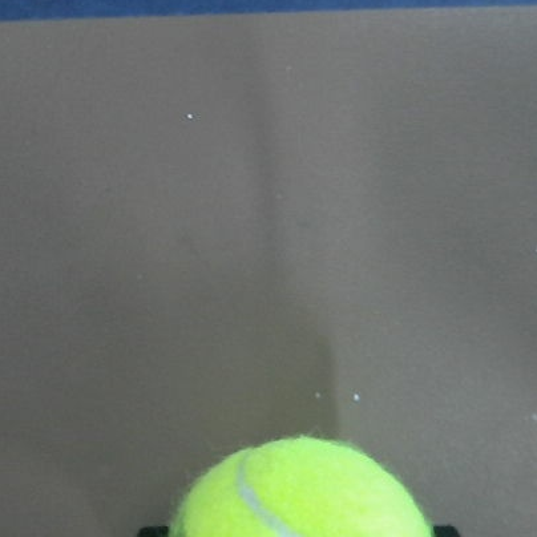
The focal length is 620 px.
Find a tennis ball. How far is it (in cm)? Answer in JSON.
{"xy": [294, 487], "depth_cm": 13.4}
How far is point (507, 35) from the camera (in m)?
0.183
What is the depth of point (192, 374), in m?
0.180
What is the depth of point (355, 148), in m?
0.181
